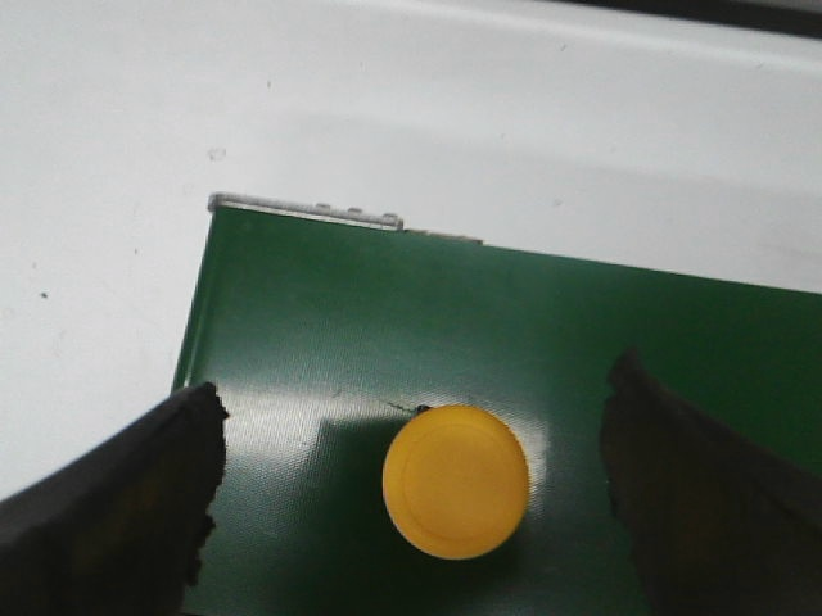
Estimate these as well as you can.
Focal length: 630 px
### how wide the yellow button is? Round it. Don't use digits.
Four centimetres.

### Let me know the depth of the belt. Round it. Don't use digits.
Twenty-four centimetres.

### Estimate depth: the yellow button. Round it. Don't use digits.
Sixteen centimetres.

